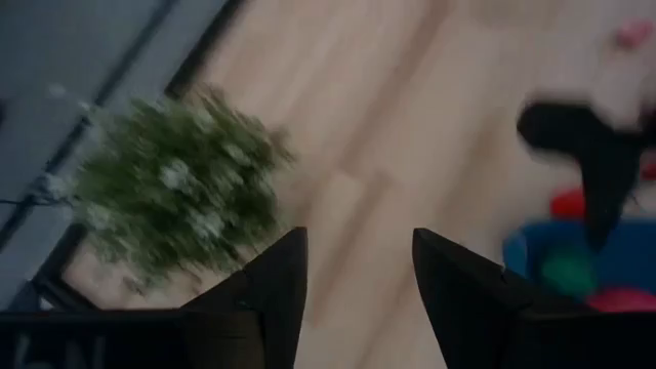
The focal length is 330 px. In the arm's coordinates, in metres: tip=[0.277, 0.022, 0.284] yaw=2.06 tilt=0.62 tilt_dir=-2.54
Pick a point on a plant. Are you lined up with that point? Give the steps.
Plant: pixel (174, 204)
Going straight down, the gripper lands at: (361, 271)
Offset right in the image ≈ -0.128 m
Offset up in the image ≈ 0.040 m
Image right, in the arm's axes = (cos(yaw), sin(yaw)) = (cos(2.06), sin(2.06)) = (-0.470, 0.883)
Image up, in the arm's axes = (-sin(yaw), cos(yaw)) = (-0.883, -0.470)
Move = offset right * image right + offset up * image up = -0.128 * (-0.470, 0.883) + 0.040 * (-0.883, -0.470) = (0.025, -0.132) m
Target = tip + move = (0.277, 0.022) + (0.025, -0.132) = (0.302, -0.110) m
Distance to move = sqrt(0.025^2 + (-0.132)^2) = 0.134 m
Lined up (within 0.02 m)? 0.134 >= 0.02, so no
